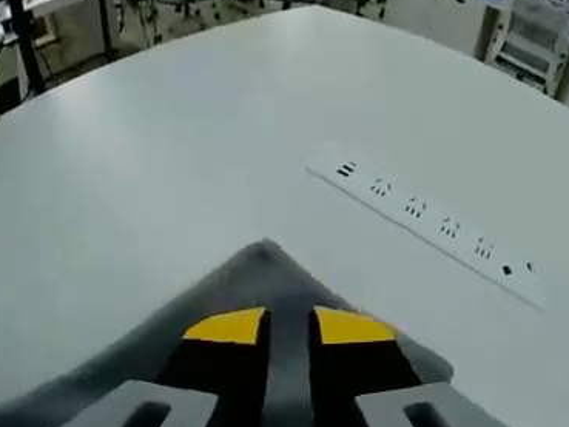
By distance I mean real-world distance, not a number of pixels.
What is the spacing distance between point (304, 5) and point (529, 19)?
191.5 cm

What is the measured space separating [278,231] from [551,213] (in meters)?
0.349

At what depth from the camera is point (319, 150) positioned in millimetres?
374

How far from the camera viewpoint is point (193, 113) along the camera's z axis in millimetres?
412

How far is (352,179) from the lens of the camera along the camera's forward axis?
343 millimetres

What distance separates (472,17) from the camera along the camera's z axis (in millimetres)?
1833

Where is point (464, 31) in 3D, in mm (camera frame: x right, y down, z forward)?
(1416, -1340, 1936)

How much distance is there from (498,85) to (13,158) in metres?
0.902

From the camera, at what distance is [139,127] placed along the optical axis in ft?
1.272

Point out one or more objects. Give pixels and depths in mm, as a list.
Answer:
- recessed socket strip (432, 221): 308 mm
- towel (262, 264): 269 mm

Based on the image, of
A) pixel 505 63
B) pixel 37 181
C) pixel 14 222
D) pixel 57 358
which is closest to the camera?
pixel 57 358

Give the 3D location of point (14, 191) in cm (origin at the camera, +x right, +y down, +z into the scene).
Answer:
(-32.8, -1.1, 29.7)

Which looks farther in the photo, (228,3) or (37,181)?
(228,3)

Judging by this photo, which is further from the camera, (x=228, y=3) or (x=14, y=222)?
(x=228, y=3)

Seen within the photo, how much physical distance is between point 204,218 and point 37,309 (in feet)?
0.600

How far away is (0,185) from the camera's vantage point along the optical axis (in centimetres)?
30.0

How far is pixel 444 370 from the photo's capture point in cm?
20.5

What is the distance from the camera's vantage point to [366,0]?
7.457 feet
